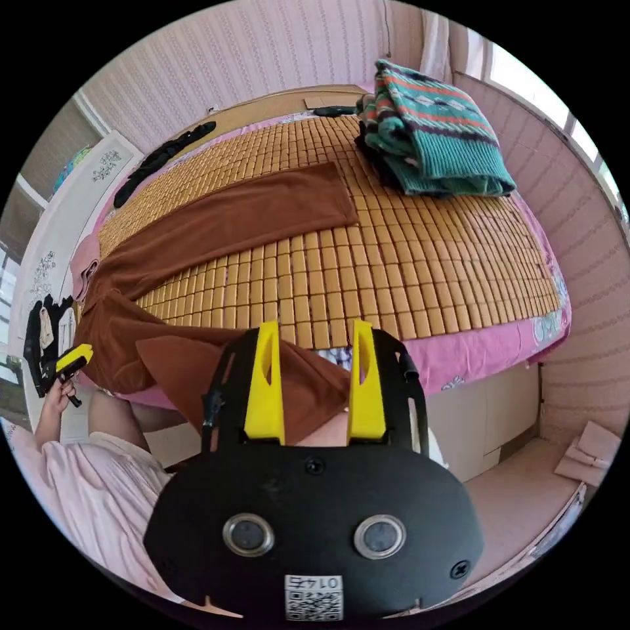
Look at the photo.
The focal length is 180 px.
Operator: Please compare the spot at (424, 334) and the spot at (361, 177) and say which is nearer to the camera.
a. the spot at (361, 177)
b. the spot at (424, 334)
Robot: b
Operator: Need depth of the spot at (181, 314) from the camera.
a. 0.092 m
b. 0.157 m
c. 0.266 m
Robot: c
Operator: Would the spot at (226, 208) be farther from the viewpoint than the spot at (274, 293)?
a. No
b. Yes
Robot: b
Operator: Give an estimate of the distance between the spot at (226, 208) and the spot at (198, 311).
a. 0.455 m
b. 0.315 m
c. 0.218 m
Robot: c
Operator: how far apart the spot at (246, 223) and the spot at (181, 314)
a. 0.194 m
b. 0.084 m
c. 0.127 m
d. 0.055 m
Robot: a
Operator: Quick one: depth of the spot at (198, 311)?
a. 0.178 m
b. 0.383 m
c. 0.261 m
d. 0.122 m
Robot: c
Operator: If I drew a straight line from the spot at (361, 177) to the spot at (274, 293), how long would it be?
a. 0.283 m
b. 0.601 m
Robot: a
